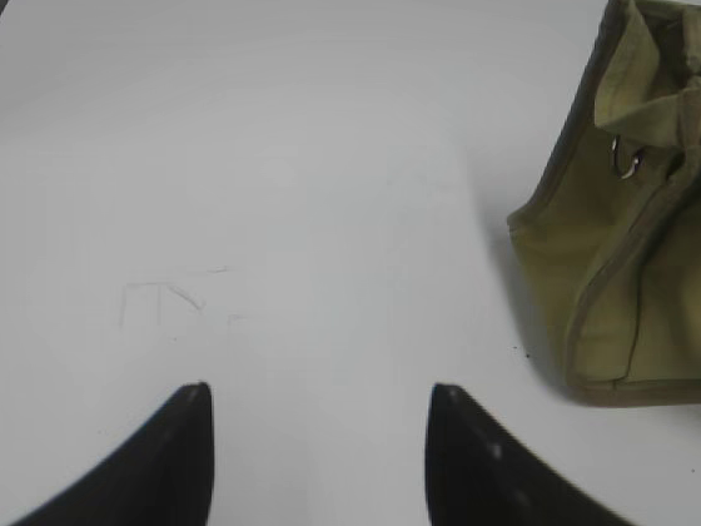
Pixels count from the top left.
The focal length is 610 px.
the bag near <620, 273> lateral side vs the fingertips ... right
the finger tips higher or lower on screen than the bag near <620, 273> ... lower
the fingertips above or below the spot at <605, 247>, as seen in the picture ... below
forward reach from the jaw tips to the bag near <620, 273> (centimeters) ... 11.4
